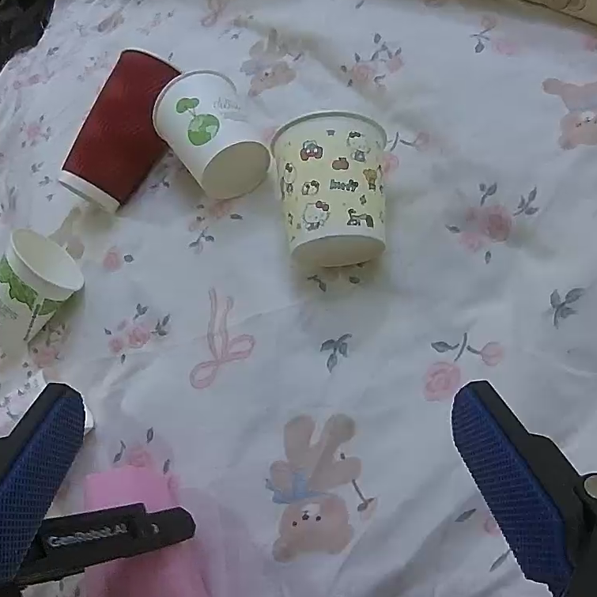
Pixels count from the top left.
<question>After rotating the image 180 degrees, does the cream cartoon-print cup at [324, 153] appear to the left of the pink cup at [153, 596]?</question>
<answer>yes</answer>
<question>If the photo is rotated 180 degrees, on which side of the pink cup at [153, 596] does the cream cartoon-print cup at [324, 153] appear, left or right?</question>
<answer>left</answer>
